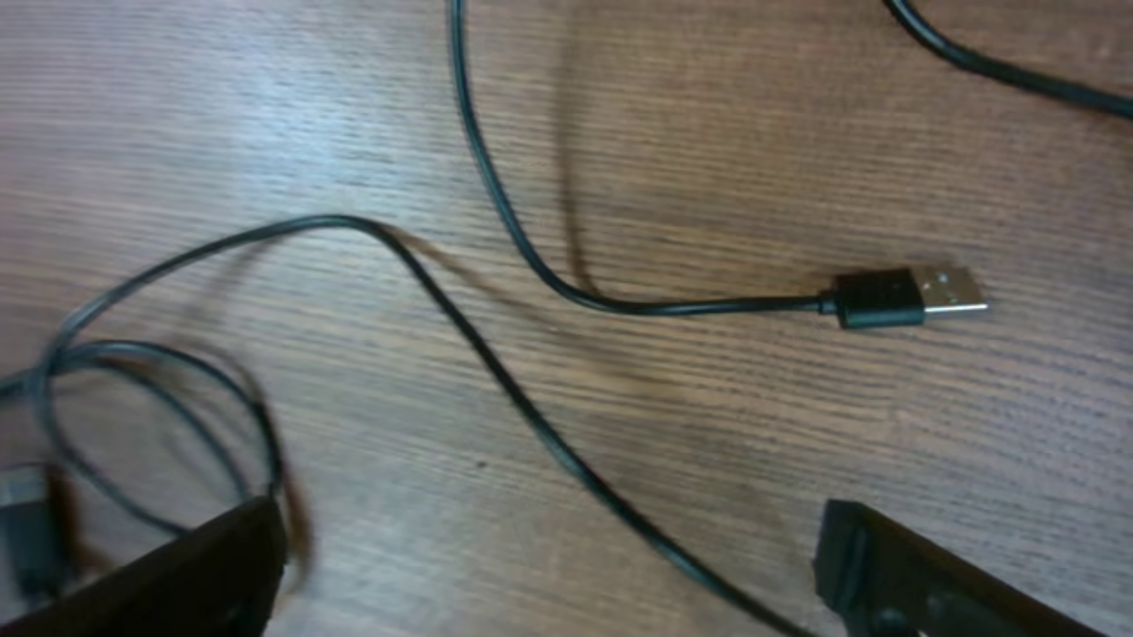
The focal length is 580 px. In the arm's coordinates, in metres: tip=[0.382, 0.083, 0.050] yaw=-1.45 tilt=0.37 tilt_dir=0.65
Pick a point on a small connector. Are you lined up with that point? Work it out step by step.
Small connector: at (894, 298)
Going straight down, the gripper lands at: (605, 422)
Gap right in the image ≈ 0.065 m
Gap up in the image ≈ 0.035 m
Image right, in the arm's axes = (cos(yaw), sin(yaw)) = (cos(-1.45), sin(-1.45)) = (0.121, -0.993)
Image up, in the arm's axes = (-sin(yaw), cos(yaw)) = (0.993, 0.121)
Move = gap right × image right + gap up × image up = 0.065 × (0.121, -0.993) + 0.035 × (0.993, 0.121) = (0.043, -0.060) m
Target = tip + move = (0.382, 0.083) + (0.043, -0.060) = (0.425, 0.023) m
Length of the move = √(0.043² + (-0.060)²) = 0.074 m
Lined up (within 0.02 m)? 0.074 ≥ 0.02, so no
